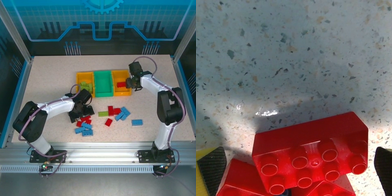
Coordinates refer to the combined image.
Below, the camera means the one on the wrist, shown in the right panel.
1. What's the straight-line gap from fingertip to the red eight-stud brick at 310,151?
Around 1.0 centimeters.
